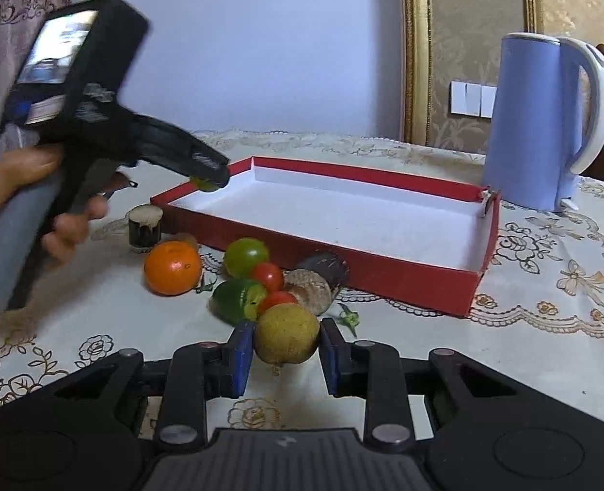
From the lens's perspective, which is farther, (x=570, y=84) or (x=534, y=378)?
(x=570, y=84)

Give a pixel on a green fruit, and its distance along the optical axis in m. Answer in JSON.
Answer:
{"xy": [236, 299], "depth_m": 0.222}

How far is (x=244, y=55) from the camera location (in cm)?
102.4

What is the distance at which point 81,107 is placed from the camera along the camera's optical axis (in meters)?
0.141

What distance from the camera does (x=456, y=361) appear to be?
8.3 centimetres

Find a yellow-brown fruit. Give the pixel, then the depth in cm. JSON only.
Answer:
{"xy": [287, 333], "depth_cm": 12.8}

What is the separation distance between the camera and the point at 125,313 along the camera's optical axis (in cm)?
23.9

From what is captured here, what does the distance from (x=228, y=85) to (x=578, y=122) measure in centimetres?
100.8

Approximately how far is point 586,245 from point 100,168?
45.6 cm

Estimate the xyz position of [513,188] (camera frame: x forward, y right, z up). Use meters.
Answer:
(0.420, 0.282, 0.074)

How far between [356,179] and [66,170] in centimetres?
32.9

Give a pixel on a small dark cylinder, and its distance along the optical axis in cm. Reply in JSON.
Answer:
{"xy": [145, 228], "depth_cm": 32.1}

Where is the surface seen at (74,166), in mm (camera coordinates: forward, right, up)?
(169, -126, 44)

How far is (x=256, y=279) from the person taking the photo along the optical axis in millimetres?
234

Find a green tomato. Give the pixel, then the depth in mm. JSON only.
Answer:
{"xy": [247, 256], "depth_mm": 266}

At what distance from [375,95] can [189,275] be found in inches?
36.84

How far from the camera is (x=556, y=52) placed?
31.9cm

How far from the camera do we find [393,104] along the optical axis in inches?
39.60

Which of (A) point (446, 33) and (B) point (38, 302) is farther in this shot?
(A) point (446, 33)

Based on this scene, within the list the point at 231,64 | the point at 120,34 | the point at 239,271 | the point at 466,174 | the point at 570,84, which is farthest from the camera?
the point at 231,64

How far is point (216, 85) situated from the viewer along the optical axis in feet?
3.557
